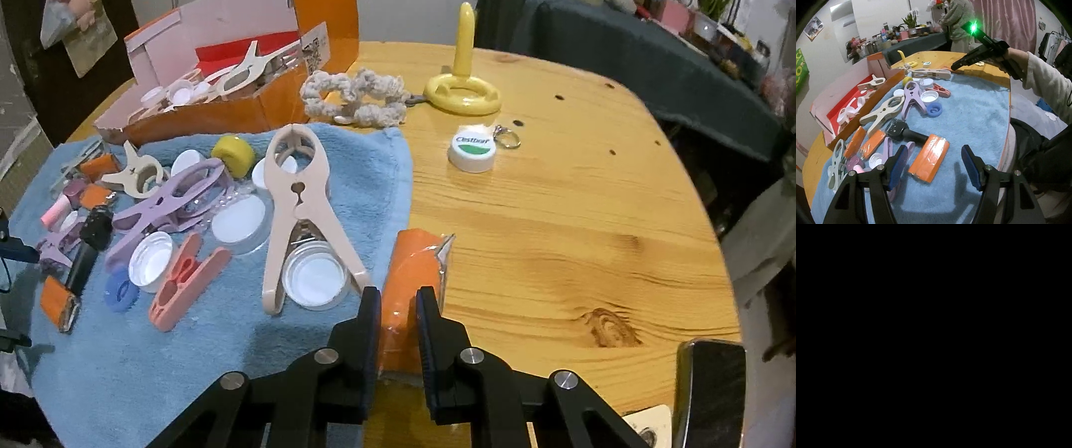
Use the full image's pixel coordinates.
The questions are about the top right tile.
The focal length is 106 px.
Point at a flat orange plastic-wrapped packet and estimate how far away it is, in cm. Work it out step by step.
Position in the image: (929, 160)
Endpoints: (919, 151), (941, 163)
Apparent size = √((941 − 919)² + (163 − 151)²) = 25 px
True size ≈ 3.3 cm
Distance from the camera = focal length × true size / apparent size = 106 × 3.3 / 25 = 14.0 cm
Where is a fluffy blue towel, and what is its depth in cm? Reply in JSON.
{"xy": [968, 120], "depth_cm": 18.4}
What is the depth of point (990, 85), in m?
0.25
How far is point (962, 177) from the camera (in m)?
0.13
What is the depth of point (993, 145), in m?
0.15
